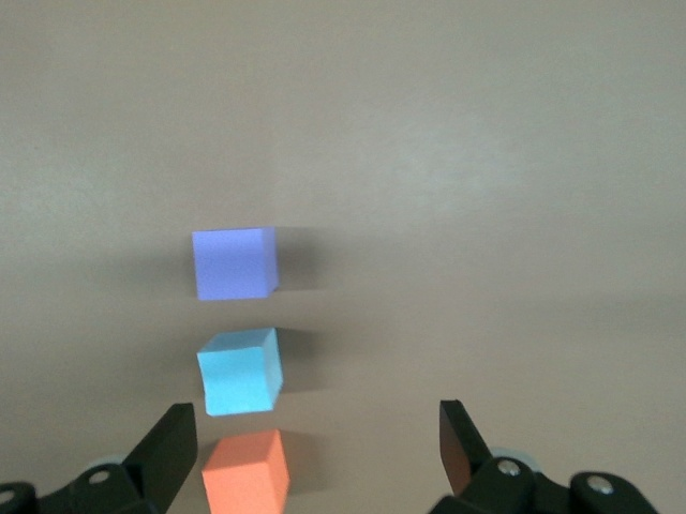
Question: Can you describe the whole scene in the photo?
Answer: Three colored blocks sit in a rough line on a plain greyish-beige surface, one purple-blue, one light blue and one orange. The black fingers of a gripper reach in from the bottom left and bottom right. The rest of the surface is empty, with soft shadows beside the blocks.

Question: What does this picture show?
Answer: It shows a robot gripper's view of a few colorful blocks lined up on a plain surface.

Question: What's the distance between the purple block near [234, 261] and the blue block near [241, 369] (centimeters)? Tell me briefly.
Answer: approx 9.6 cm

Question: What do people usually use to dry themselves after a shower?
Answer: A towel.

Question: Estimate depth: the orange block near [248, 475]. Answer in centimeters. Answer in a sentence.
Answer: The orange block near [248, 475] sits about 37.9 cm away.

Question: how about the purple block near [234, 261], is it farther than 24 cm from the camera
Answer yes or no.
Answer: yes

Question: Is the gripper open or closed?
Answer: The gripper is open.

